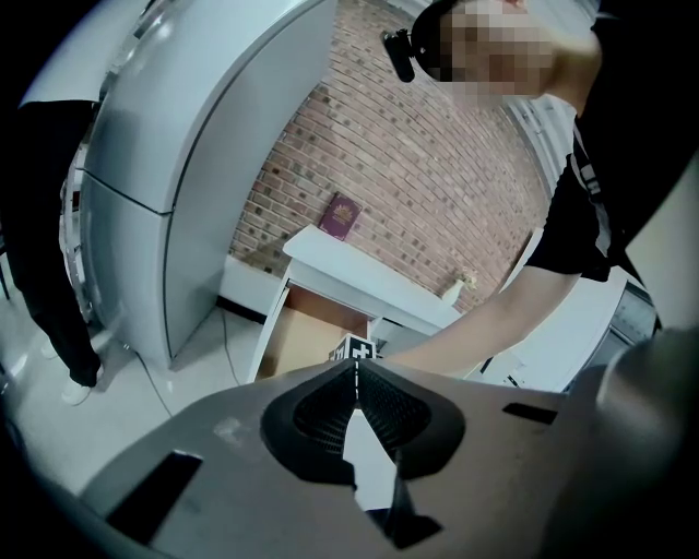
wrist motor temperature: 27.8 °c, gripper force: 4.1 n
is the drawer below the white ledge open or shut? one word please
open
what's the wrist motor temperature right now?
the wrist motor is at 27.8 °c.
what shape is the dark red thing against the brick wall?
it's rectangular.
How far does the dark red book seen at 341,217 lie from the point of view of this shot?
81.9cm
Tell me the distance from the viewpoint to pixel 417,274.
110.0cm
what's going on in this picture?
a gripper is pointed at a white unit in front of a brick wall, with a person in a black top reaching in from the right and a big grey appliance or cabinet on the left.
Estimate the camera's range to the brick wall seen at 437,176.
83.9cm
